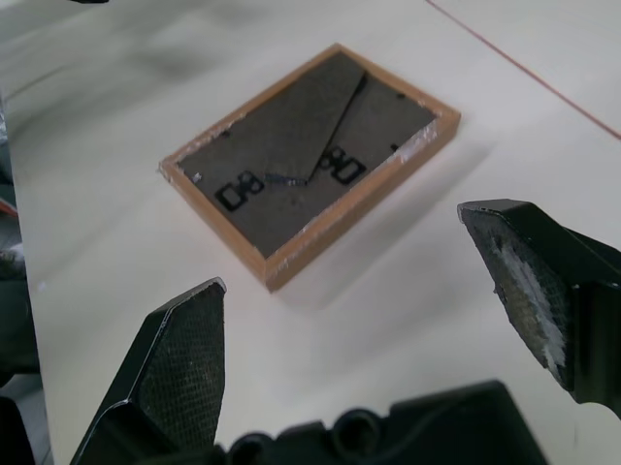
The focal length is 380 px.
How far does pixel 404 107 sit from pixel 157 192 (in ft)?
0.568

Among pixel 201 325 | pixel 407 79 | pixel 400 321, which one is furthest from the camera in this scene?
pixel 407 79

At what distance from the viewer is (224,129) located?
0.822ft

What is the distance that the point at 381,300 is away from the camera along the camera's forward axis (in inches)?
7.85

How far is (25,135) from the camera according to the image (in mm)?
315

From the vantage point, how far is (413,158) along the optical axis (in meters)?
0.224

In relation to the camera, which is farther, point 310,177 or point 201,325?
point 310,177

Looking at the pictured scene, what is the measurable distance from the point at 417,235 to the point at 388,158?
0.049 metres

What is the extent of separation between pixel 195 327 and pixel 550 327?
7.2 centimetres

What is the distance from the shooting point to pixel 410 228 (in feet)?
0.698

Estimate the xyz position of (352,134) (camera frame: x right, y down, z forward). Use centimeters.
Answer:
(2.9, -6.0, 23.5)

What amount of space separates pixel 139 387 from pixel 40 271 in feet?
0.758

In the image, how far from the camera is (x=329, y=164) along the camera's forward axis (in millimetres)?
226

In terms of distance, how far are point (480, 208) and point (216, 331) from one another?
2.80 inches

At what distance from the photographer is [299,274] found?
0.701 feet

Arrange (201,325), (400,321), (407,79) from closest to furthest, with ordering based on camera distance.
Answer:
(201,325) → (400,321) → (407,79)

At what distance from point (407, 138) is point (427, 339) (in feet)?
0.384

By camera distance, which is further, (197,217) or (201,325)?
(197,217)

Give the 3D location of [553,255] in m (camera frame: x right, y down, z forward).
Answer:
(0.043, 0.004, 0.066)

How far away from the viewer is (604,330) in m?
0.062

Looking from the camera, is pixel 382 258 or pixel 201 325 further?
pixel 382 258

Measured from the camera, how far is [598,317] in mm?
61

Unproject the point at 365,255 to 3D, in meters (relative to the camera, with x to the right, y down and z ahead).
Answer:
(0.033, 0.013, 0.212)
